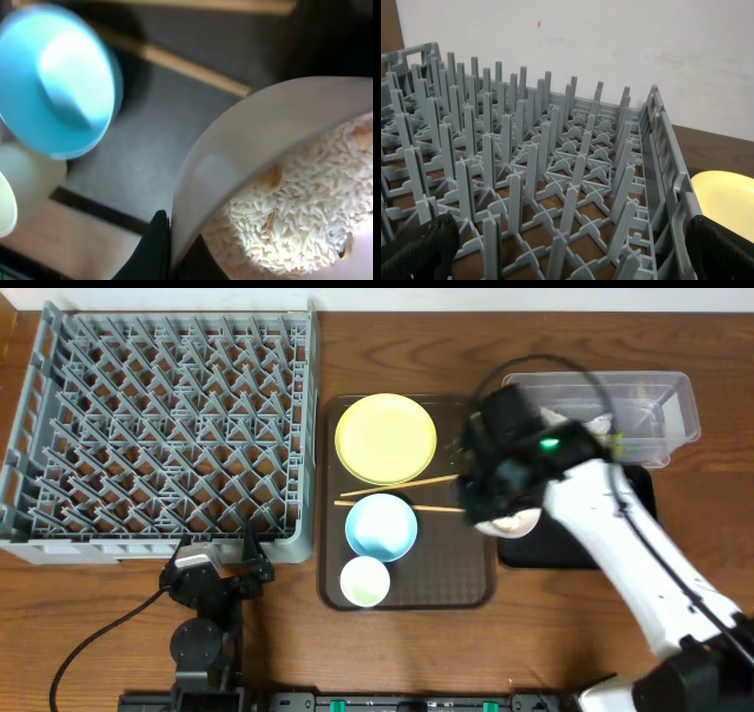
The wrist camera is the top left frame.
Depth order question: does pixel column 169, row 61 come after the round white bowl @ column 234, row 156 going away from the camera? Return a boolean.
=> true
What's the depth to the round light blue bowl @ column 51, row 93 in centimetres? Just the number.
=> 24.7
What's the z-distance of pixel column 6, row 63 from the camera in centimetres? Just the number.
=> 21.1
Distance between pixel column 242, row 158 and the round white bowl @ column 234, row 156 please
Answer in centimetres. Just the number.
=> 0.5
Looking at this photo, what's the depth of pixel column 22, row 155 in centimetres? Just the number.
=> 21.7
